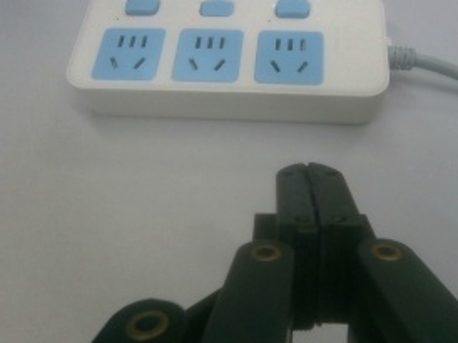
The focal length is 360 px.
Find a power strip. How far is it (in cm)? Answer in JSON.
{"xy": [206, 54], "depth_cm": 18.8}
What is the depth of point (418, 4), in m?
0.237
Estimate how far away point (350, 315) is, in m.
0.078
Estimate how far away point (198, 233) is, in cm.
18.3
